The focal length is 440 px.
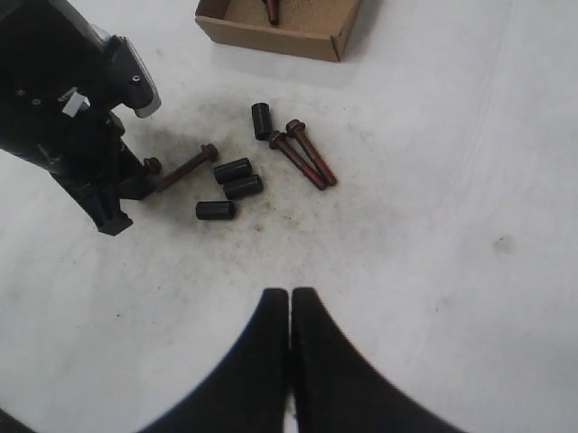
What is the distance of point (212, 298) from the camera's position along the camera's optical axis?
406 mm

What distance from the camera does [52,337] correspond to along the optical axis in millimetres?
437

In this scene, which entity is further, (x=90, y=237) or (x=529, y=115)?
(x=90, y=237)

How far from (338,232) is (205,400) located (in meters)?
0.329

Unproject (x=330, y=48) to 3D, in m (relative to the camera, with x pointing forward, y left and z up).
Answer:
(0.421, -0.038, 0.140)

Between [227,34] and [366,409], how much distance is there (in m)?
0.451

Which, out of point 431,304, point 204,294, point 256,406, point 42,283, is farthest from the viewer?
point 42,283

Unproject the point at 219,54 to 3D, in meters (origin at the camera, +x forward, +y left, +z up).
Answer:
(0.485, 0.078, 0.154)

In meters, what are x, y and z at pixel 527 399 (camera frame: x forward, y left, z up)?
(0.320, -0.170, -0.146)

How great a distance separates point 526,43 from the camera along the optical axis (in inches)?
15.64

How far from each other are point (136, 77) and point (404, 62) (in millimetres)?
245

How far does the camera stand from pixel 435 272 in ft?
1.185

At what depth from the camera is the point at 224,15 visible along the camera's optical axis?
495mm

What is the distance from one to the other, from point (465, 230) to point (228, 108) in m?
0.258

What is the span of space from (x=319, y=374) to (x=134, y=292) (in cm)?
39.0

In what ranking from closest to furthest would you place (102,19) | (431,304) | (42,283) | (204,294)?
1. (431,304)
2. (204,294)
3. (42,283)
4. (102,19)

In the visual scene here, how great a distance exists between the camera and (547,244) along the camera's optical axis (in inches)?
13.59

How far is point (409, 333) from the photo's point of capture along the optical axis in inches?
13.90

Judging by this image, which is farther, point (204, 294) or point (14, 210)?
point (14, 210)

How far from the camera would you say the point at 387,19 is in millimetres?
442

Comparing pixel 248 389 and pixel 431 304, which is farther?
pixel 431 304

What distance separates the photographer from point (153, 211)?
1.472ft

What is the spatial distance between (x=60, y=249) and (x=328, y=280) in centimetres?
28.4
